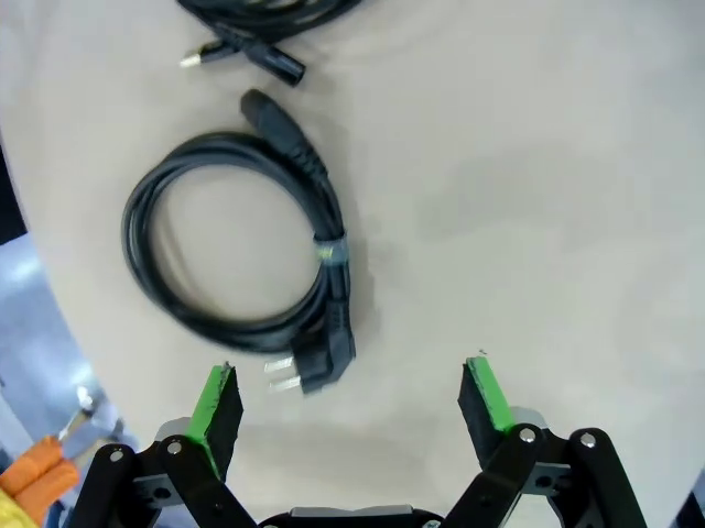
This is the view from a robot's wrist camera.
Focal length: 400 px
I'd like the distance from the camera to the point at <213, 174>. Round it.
about 22 cm
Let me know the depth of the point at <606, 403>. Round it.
about 25 cm
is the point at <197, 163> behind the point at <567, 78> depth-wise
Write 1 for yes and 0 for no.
1
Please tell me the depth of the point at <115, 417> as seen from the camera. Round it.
about 178 cm
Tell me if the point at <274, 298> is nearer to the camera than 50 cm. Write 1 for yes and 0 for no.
1
